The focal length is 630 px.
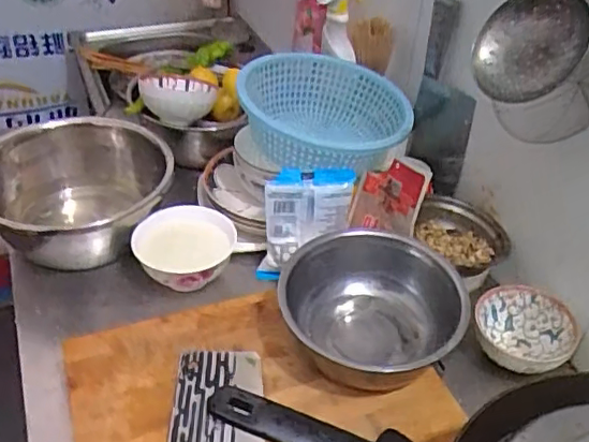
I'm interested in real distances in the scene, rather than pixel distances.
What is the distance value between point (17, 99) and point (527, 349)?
1376 millimetres

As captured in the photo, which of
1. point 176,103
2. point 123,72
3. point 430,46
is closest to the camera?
point 430,46

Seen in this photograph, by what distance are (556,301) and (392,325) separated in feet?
0.670

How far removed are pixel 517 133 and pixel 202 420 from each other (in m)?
0.445

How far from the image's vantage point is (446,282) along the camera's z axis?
0.706m

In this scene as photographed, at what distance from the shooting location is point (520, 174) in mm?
714

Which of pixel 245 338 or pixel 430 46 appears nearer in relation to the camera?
pixel 245 338

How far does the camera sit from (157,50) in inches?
55.52

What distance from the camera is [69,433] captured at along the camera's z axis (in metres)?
0.645

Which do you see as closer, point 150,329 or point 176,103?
point 150,329

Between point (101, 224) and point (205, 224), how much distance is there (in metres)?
0.145

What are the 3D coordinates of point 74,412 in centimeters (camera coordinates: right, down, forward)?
(-22.5, 19.7, 65.2)

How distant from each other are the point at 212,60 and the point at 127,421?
0.571 meters

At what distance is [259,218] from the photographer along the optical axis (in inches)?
34.45

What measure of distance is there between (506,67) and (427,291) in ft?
0.876

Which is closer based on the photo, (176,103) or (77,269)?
(77,269)

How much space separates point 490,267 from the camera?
77.9cm

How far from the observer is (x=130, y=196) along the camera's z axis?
0.914 metres

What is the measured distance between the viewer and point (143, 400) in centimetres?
64.8

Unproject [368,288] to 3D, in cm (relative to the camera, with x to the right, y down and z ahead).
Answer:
(9.0, 8.2, 75.9)

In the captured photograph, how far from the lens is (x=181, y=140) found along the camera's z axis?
3.138 ft

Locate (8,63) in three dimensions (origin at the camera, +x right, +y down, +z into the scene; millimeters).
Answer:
(-696, -382, 1553)

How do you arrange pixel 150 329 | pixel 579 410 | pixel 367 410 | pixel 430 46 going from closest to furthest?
1. pixel 579 410
2. pixel 367 410
3. pixel 150 329
4. pixel 430 46
